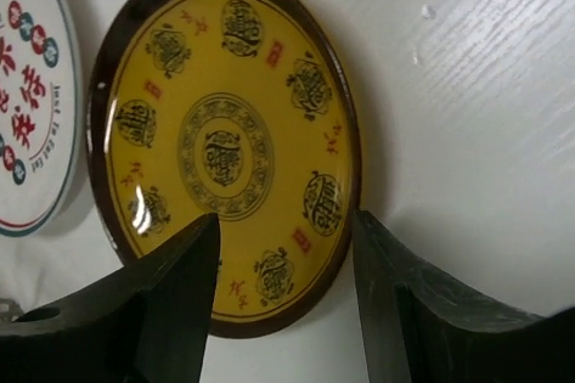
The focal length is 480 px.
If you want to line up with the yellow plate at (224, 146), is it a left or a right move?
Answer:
Left.
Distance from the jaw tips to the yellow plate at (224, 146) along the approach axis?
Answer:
Roughly 52 mm.
